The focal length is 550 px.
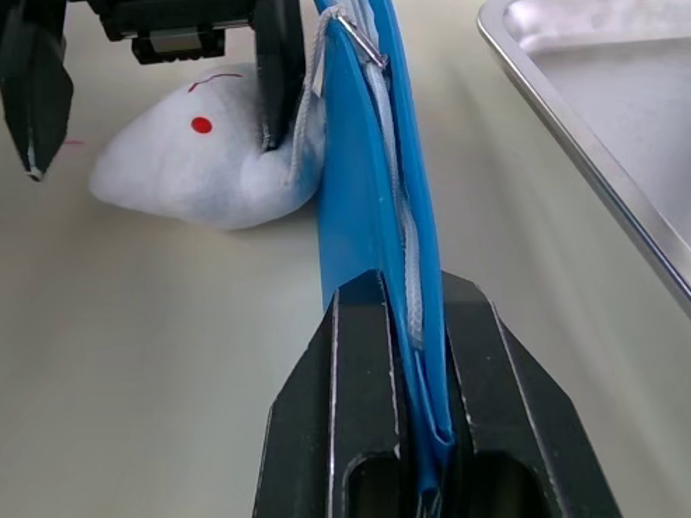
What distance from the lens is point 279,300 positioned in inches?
7.11

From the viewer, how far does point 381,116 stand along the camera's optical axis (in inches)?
4.04

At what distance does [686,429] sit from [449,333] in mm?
120

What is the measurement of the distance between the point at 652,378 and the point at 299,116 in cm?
13.4

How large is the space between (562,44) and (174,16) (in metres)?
0.20

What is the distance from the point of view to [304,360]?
0.07 m

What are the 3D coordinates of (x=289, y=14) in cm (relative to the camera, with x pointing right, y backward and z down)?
(-1.9, -18.7, -8.4)

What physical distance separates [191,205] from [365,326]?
127 millimetres

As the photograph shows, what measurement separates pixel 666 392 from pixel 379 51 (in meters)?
0.13

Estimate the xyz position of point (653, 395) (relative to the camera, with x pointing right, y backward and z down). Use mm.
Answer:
(89, -157, 39)

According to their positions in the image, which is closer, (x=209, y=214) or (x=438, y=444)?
(x=438, y=444)

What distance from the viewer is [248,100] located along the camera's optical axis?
0.19 m

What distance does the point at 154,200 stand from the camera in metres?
0.19

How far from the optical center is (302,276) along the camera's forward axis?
188 millimetres

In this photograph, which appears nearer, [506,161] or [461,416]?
[461,416]

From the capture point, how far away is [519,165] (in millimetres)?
232

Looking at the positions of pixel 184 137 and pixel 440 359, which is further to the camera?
pixel 184 137

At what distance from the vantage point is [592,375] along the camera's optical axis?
16.1 centimetres

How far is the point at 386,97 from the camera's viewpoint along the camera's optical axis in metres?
0.11

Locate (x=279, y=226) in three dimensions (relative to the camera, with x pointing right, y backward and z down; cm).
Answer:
(-2.4, -20.4, -1.2)

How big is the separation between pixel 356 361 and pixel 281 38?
0.14 m
